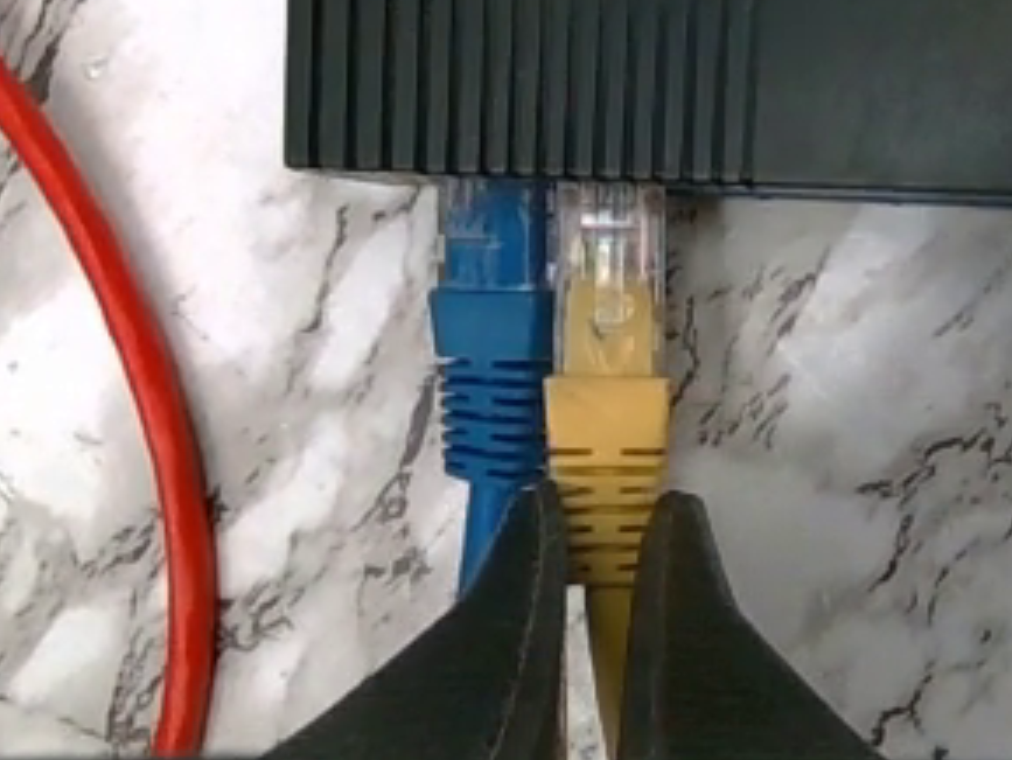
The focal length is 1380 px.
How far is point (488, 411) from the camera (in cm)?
15.0
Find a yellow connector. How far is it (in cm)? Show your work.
Location: (611, 390)
Edges: (551, 467), (663, 467)
Size in the image = 663 - 551 = 112 px
Real size ≈ 1.2 cm
Distance from the camera = focal length · real size / size in the image = 1380 · 1.2 / 112 = 14.8 cm
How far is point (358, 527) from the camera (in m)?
0.177
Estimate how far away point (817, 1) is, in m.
0.130
